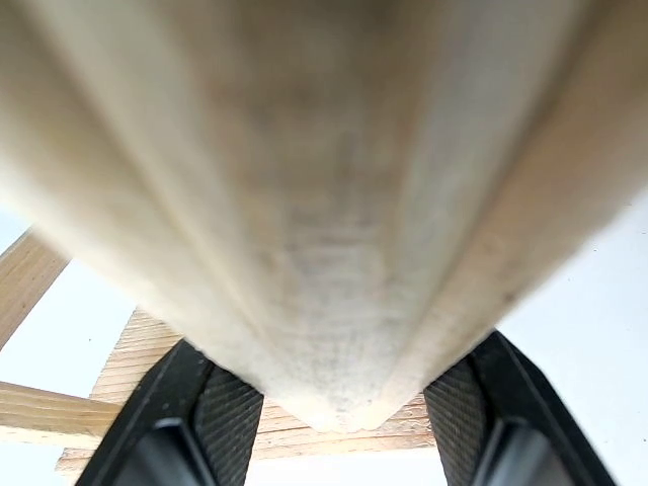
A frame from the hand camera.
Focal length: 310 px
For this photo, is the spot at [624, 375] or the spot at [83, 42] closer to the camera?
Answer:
the spot at [83, 42]
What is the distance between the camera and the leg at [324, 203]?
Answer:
37 millimetres
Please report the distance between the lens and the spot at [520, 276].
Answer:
46 millimetres
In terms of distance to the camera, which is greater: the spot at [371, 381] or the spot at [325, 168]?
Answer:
the spot at [371, 381]
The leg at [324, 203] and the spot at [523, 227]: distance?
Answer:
26 millimetres
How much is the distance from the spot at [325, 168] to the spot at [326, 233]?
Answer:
8 millimetres
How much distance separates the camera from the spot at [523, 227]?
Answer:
41 millimetres
